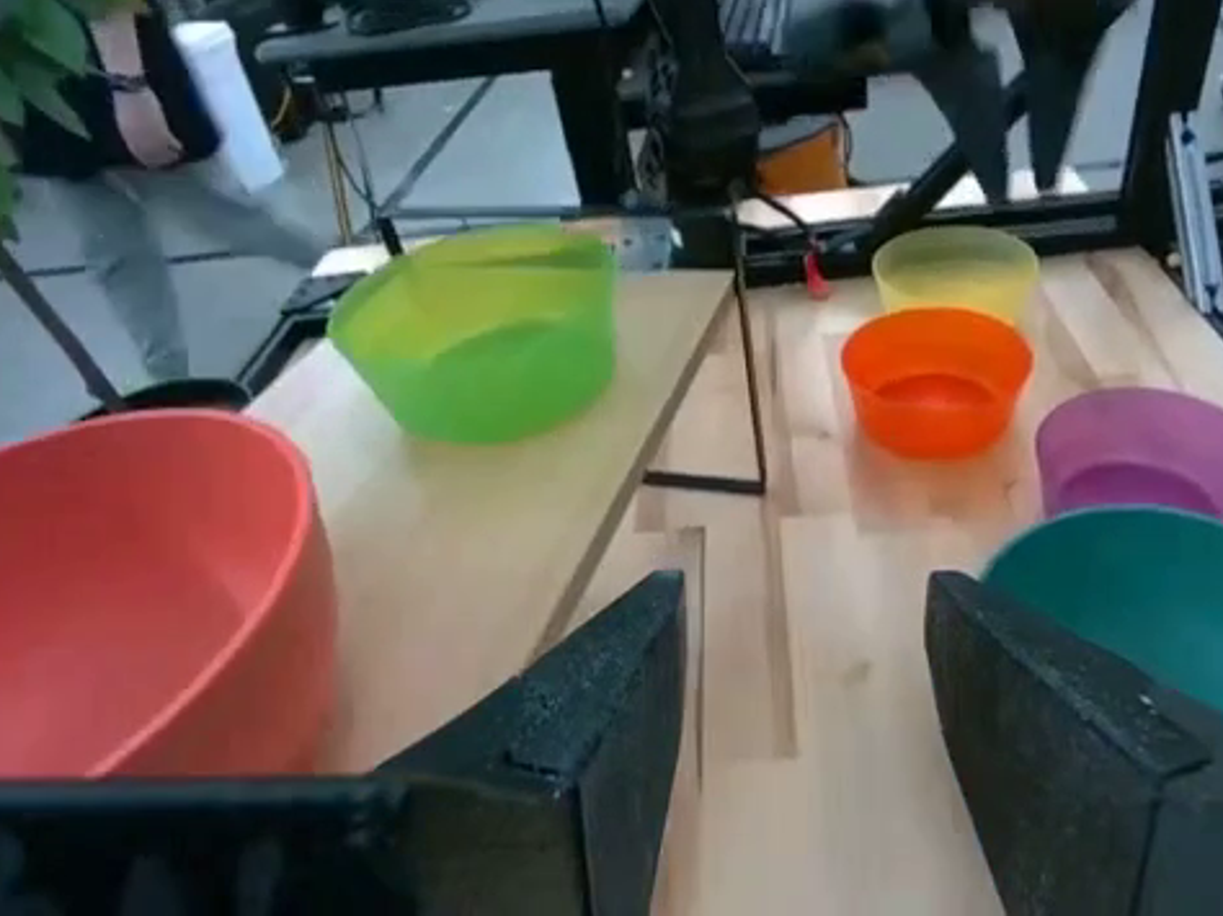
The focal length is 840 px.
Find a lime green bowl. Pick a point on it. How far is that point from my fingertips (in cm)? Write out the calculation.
Where the fingertips would meet: pixel (809, 606), depth ≈ 11.0 cm
Lime green bowl: pixel (476, 326), depth ≈ 39.4 cm
Ahead = object depth - fingertip depth = 39.4 - 11.0 = 28.4 cm
Right of the fingertips ≈ -13.1 cm
Down from the fingertips ≈ -8.2 cm
Total distance = √(ahead² + right² + down²) = √(28.4² + (-13.1)² + (-8.2)²) = 32.3 cm
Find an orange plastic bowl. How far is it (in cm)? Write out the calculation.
Location: (935, 362)
Opposite edges: (850, 383), (1023, 383)
Size in the image = 1023 - 850 = 173 px
Real size ≈ 11.0 cm
Depth = focal length · real size / size in the image = 840 · 11.0 / 173 = 53.4 cm
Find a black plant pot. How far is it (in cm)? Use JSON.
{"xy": [194, 390], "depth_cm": 50.7}
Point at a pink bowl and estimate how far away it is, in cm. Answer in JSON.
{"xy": [1133, 442], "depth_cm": 48.2}
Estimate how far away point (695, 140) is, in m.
0.62
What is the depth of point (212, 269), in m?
3.02
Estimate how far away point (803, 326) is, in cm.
65.7
